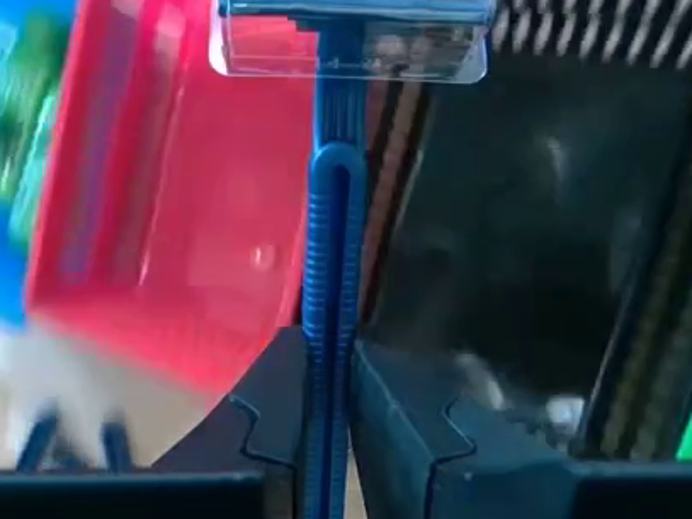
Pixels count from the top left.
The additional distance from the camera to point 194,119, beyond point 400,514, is 17.2 cm.
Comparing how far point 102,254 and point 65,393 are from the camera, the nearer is point 102,254.
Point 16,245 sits 27.8 cm from the camera.
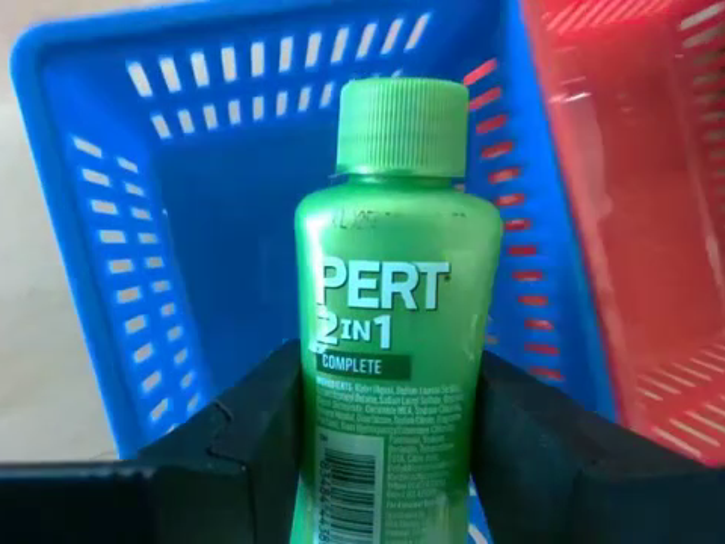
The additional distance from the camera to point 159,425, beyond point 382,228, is 4.4 cm.
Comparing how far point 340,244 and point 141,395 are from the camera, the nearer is point 340,244.
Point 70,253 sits 9.5 cm from the camera.
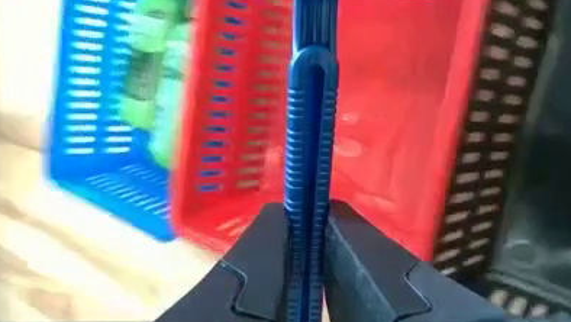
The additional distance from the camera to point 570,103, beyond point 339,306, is 8.5 cm.
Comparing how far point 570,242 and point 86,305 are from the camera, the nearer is point 570,242.
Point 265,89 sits 23.5 cm from the camera.
